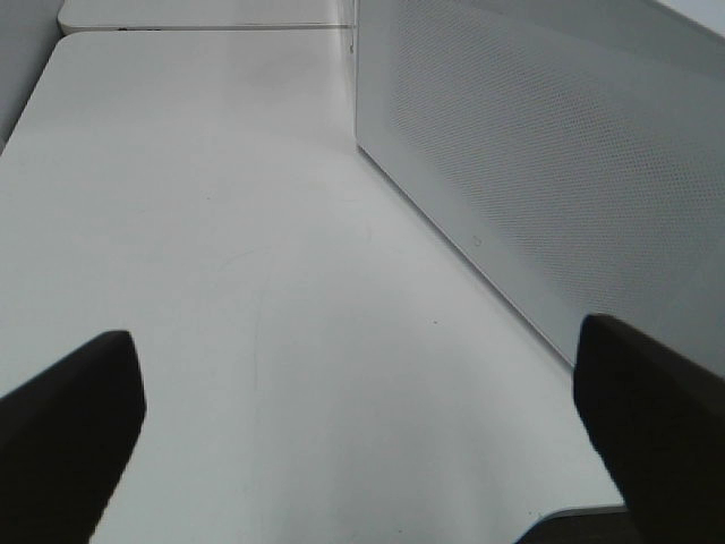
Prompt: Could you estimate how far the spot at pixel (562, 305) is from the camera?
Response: 38.5 centimetres

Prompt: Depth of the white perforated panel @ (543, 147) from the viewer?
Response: 34.0 centimetres

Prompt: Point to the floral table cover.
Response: I can't find the floral table cover in this picture.

